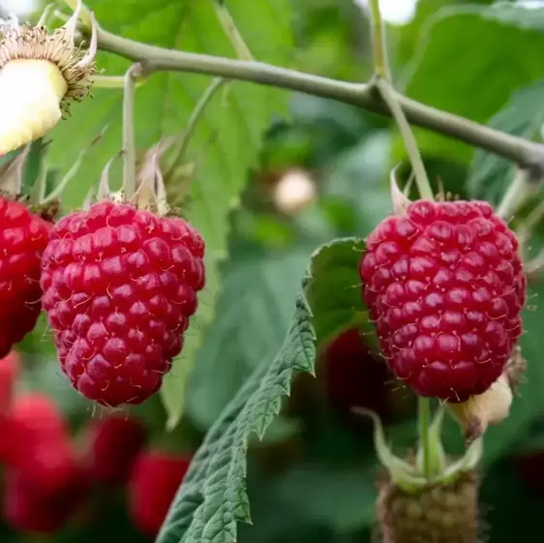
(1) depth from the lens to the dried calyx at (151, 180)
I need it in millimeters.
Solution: 177 millimeters
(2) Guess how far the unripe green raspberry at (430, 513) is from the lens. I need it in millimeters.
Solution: 190 millimeters
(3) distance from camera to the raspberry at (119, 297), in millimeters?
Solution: 165 millimeters
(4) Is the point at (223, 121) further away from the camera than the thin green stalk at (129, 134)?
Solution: Yes
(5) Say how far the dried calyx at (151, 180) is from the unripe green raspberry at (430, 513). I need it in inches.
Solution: 2.2 inches
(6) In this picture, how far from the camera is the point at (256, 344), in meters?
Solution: 0.268 meters
